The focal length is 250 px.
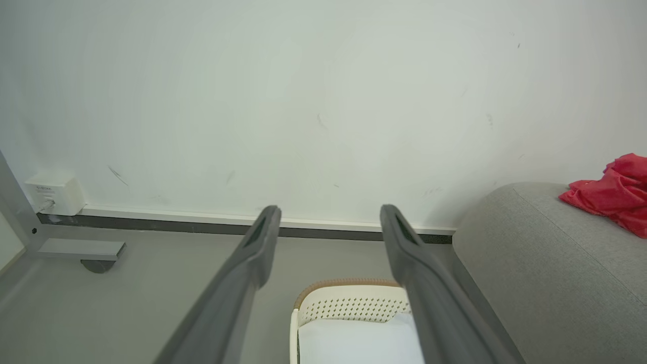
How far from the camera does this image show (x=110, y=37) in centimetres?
44.8

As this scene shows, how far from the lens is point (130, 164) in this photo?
0.595m

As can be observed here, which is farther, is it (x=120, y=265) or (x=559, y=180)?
(x=559, y=180)

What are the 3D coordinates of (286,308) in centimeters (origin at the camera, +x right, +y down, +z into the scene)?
(-8.7, 27.4, 58.4)

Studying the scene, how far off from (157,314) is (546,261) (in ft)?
2.604

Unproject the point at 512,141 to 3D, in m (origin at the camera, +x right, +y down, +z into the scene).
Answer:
(0.523, -0.143, 0.664)

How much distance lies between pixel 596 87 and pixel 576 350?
0.643 metres

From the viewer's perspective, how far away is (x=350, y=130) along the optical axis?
60.2cm

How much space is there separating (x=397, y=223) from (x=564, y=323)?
0.536 meters

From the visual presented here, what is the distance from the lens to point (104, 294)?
0.534m

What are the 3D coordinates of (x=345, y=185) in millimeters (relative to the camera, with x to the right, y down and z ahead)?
(64, -22, 695)

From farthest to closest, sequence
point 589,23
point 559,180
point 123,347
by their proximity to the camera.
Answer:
point 559,180
point 589,23
point 123,347

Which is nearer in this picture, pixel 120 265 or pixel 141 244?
pixel 120 265

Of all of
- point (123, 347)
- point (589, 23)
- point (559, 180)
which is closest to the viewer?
point (123, 347)

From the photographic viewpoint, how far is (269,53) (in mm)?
492

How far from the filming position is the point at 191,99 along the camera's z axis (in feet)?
1.732

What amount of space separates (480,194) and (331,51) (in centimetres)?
62.1

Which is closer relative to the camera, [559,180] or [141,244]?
[141,244]

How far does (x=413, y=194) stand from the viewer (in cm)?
73.9

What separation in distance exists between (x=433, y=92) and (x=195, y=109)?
54.0cm

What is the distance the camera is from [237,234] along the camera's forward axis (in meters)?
0.747

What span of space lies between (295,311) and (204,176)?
0.418 metres

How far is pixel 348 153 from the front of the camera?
638mm
